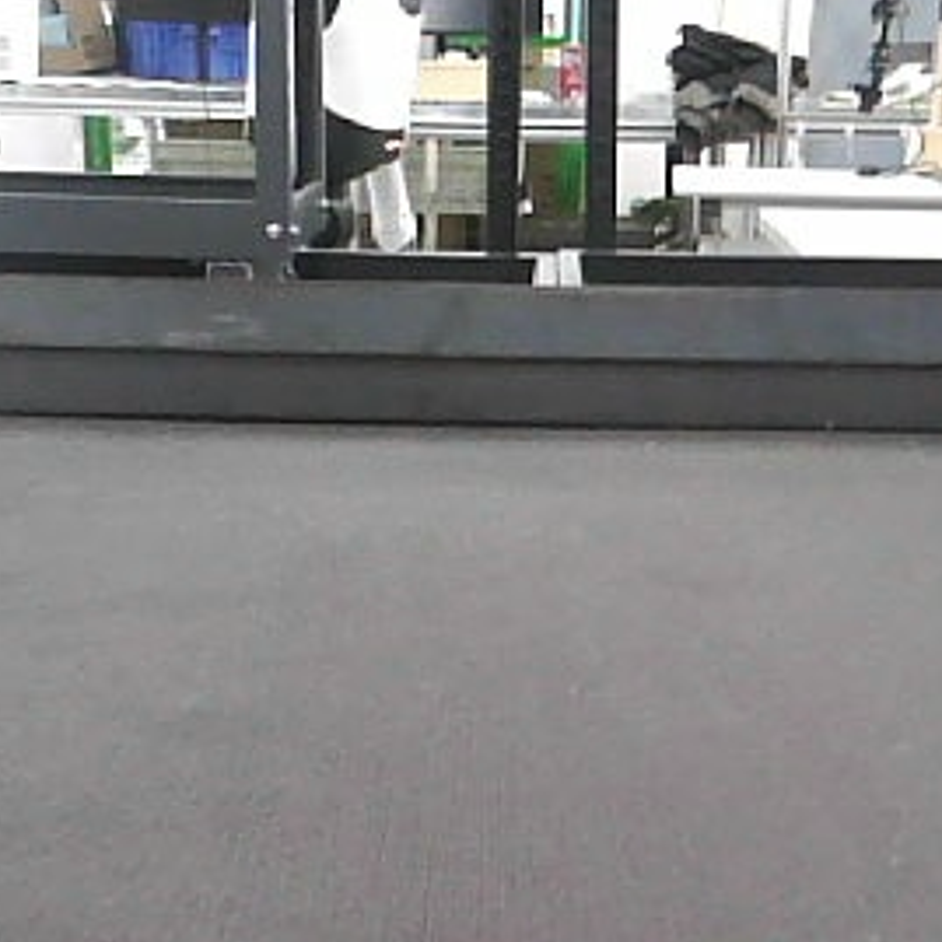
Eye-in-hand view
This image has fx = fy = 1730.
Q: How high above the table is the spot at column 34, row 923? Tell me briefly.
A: It's 0 millimeters up.
